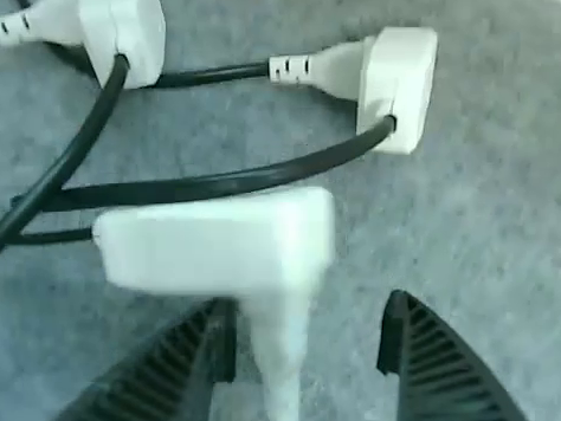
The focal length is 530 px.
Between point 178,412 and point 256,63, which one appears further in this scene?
point 256,63

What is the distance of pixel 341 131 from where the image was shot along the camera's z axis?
19.4 cm

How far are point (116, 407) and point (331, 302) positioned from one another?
0.303 ft

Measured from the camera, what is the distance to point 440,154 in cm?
19.3

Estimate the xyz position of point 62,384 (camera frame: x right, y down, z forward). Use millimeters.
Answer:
(-63, 50, 155)

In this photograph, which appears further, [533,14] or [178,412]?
[533,14]

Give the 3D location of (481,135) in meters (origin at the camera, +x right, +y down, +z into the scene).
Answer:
(0.074, -0.028, 0.198)

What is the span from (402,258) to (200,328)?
0.09 meters

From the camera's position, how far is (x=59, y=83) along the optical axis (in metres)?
0.19

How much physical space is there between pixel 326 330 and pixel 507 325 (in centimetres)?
5.9

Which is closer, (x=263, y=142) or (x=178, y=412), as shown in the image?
(x=178, y=412)

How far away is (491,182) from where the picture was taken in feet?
0.63

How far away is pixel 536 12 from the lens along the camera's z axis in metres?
0.22

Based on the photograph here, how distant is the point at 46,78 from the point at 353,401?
152 mm

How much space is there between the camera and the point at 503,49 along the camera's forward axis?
21.4cm

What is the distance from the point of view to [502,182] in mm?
191

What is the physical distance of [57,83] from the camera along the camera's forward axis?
19.2cm
